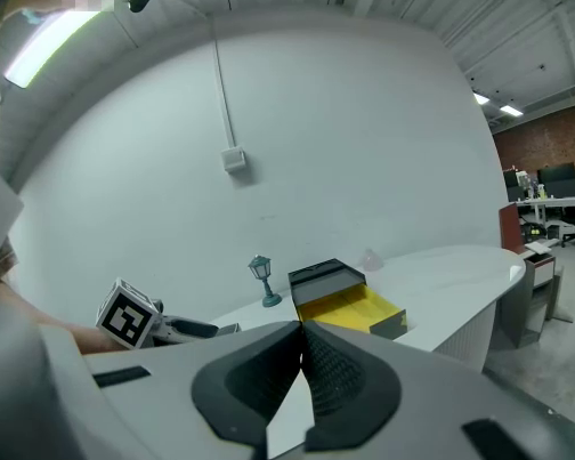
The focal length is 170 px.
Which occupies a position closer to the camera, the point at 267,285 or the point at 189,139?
the point at 267,285

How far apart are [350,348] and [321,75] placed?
1091mm

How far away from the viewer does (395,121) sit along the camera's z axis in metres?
0.736

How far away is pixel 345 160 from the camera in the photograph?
0.722 m

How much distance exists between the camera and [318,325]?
92mm

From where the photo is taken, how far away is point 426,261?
0.510 metres

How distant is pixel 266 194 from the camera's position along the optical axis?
2.326 ft

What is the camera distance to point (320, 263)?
67.1cm

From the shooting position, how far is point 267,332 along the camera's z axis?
86 millimetres

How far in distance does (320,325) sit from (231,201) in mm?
685

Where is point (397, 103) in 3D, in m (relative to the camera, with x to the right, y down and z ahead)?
(0.604, -0.735, 0.738)

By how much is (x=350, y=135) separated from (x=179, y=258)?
3.125ft

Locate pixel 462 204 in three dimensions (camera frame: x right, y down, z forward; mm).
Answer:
(1084, -171, 758)

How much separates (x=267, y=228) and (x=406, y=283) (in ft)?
1.786

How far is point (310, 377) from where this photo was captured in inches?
3.32

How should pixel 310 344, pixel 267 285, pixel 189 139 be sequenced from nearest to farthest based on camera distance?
pixel 310 344
pixel 267 285
pixel 189 139

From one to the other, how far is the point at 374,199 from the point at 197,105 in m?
0.959

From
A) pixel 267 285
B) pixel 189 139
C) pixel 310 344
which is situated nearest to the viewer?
pixel 310 344

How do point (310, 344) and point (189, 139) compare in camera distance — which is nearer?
point (310, 344)

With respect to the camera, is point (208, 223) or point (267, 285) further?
point (208, 223)

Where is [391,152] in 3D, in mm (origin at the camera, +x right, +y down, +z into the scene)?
(516, -399, 734)

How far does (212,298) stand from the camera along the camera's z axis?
2.281 feet

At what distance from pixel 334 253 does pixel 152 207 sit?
846mm
